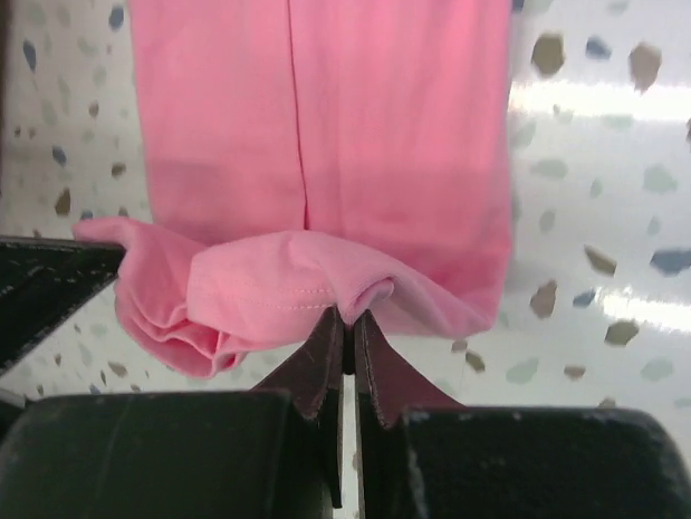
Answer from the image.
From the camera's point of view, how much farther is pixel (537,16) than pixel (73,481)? 0.172 m.
